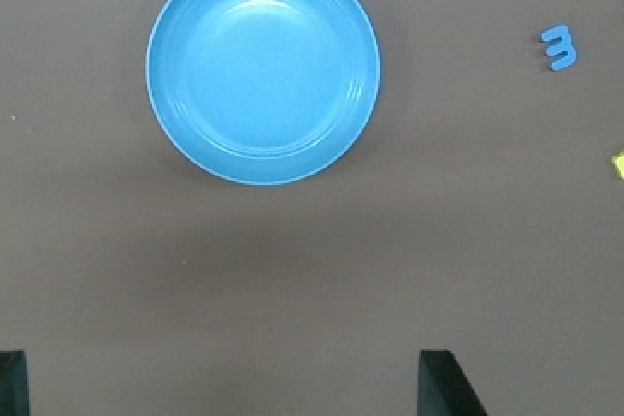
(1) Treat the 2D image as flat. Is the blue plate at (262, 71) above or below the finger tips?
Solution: above
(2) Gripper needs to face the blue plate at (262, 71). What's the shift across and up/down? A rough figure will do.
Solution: 6 mm to the right; 64 mm up
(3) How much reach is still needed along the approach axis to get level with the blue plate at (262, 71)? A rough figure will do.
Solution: approximately 421 mm
